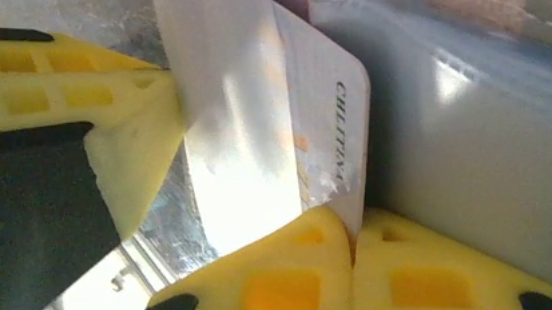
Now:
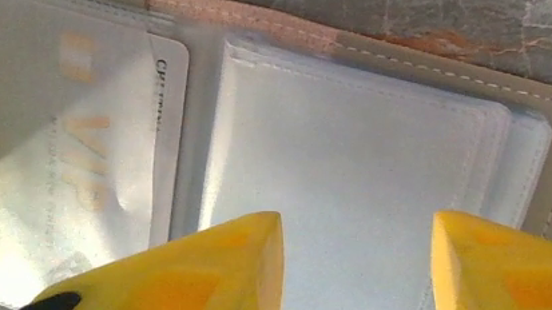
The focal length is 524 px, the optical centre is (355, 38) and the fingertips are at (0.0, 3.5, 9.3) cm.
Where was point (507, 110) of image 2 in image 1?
out of view
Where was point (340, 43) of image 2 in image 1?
[532, 13]
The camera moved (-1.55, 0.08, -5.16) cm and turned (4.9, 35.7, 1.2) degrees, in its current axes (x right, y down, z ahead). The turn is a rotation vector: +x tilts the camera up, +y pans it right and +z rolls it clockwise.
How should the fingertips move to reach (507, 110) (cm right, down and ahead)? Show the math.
Same point in image 1: out of view, so can't triangulate
Estimated depth ≈ 10.5 cm
Right of the camera = (x − centre x) × depth ÷ focal length = (507 − 355) × 10.5 ÷ 524 = 3.0 cm
Down from the camera = (y − centre y) × depth ÷ focal length = (110 − 38) × 10.5 ÷ 524 = 1.4 cm
From the fingertips = (right, down, depth) − fingertips = (3.0, 1.4, 10.5) − (0.0, 3.5, 9.3) = (3.0, -2.1, 1.2) cm
Between the fingers? no
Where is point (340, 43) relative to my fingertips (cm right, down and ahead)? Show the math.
Same point in image 1: (532, 13)
Lens distortion: small
With the camera's turn undone = (532, 13) rotated by (-4.9, -35.7, -1.2) degrees = (194, 59)
Shift in x = 194 − 340 = -146 px
Pixels from centre = 194 − 355 = -161 px
Depth = (focal length × move right − pixels from centre × move ahead) ÷ shift = (524 × (-1.55) − (-161) × (-5.16)) ÷ (-146) = (-812.2 − 830.76) ÷ (-146) = -1642.96 ÷ (-146) = 11.3 cm
Right of the camera = (x − centre x) × depth ÷ focal length = (340 − 355) × 11.3 ÷ 524 = -0.3 cm
Down from the camera = (y − centre y) × depth ÷ focal length = (43 − 38) × 11.3 ÷ 524 = 0.1 cm
From the fingertips = (right, down, depth) − fingertips = (-0.3, 0.1, 11.3) − (0.0, 3.5, 9.3) = (-0.3, -3.4, 2.0) cm
Between the fingers? no
